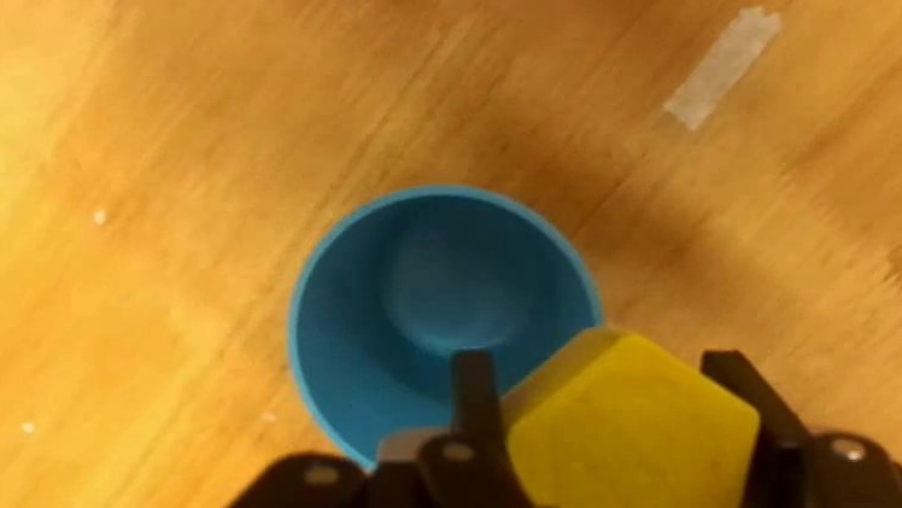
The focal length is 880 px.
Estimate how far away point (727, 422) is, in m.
0.144
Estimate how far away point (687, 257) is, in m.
0.296
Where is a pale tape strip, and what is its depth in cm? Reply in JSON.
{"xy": [724, 68], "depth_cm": 28.2}
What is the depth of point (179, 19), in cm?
29.0
